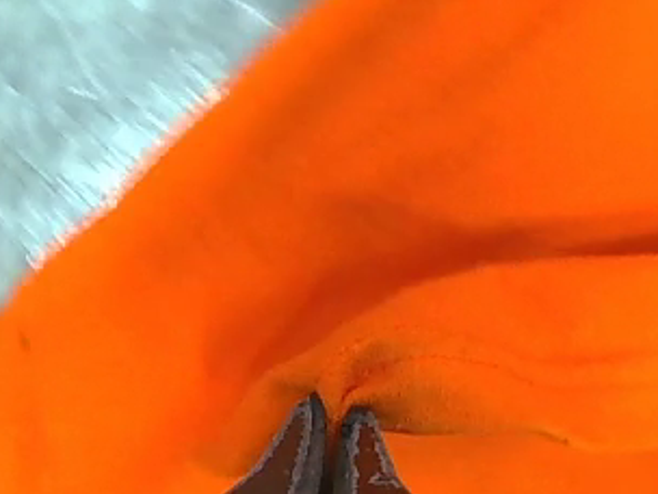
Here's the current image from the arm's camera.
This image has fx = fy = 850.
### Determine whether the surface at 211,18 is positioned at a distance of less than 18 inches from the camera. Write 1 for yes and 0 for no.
1

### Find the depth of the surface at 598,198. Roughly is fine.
8 inches

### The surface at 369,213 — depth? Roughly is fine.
8 inches

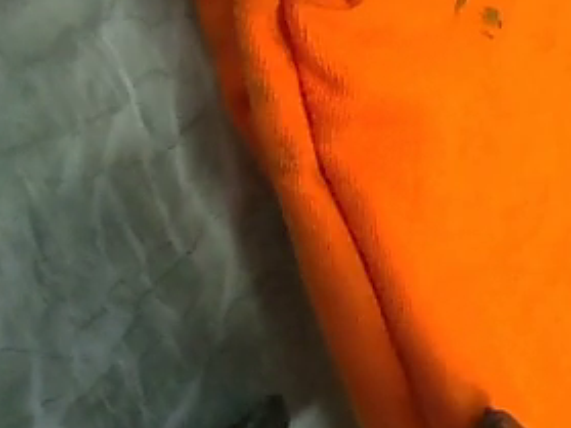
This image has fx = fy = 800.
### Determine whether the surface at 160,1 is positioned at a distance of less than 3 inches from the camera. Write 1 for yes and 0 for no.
0

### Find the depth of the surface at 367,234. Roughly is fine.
5 inches

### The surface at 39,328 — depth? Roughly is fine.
5 inches

